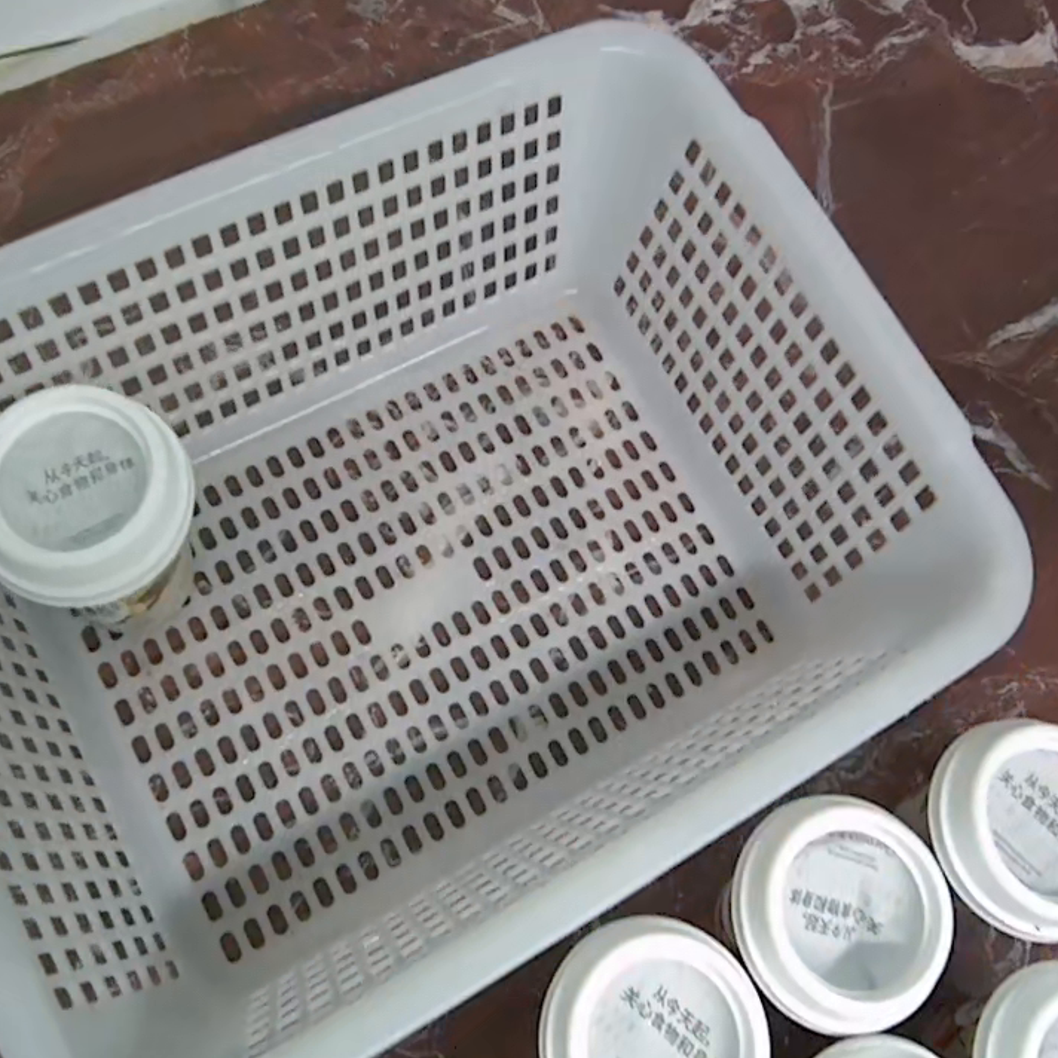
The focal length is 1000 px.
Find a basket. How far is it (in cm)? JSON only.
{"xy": [34, 1021], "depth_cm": 26.7}
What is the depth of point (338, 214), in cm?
37.2
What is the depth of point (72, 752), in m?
0.371
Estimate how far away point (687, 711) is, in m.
0.414
